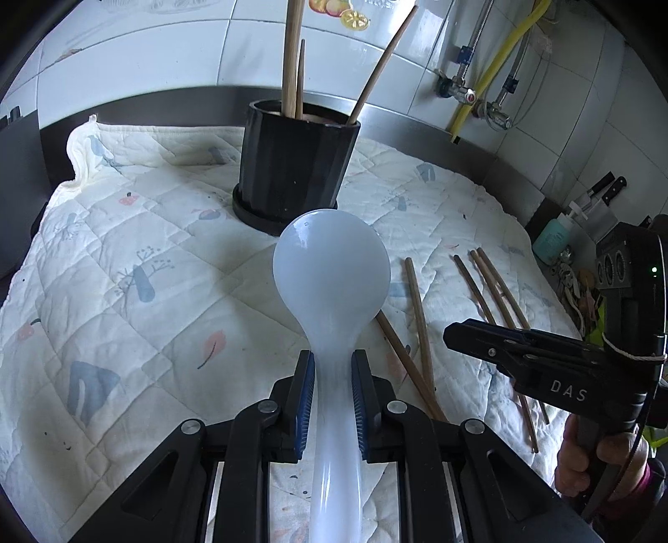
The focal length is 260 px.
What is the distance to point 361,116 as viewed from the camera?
343 millimetres

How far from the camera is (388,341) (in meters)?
0.18

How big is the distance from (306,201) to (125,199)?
217mm

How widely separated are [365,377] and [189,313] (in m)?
0.13

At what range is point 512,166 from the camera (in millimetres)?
482

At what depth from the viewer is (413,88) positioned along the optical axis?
1.118 feet

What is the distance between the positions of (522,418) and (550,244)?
45.6cm

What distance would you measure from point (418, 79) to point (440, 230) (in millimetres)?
295

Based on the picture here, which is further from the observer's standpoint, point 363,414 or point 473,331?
point 473,331

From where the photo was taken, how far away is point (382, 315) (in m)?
0.20

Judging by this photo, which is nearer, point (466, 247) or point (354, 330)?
point (354, 330)

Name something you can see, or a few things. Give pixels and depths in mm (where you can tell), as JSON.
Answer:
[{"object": "green bottle", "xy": [555, 238]}, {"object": "black utensil holder", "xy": [296, 167], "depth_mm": 191}, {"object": "white plastic spoon", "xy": [332, 267], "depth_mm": 149}, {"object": "yellow hose", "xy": [498, 57]}, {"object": "quilted cloth", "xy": [125, 270], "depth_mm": 158}]

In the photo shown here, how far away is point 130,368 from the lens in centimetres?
11.7

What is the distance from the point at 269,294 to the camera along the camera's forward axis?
18.5cm

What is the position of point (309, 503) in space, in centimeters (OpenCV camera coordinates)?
(-1.3, 11.3, 10.1)

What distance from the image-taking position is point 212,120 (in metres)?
0.27

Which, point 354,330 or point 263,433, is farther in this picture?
point 354,330

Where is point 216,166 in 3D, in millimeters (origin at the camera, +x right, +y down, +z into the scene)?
(-161, -169, 293)
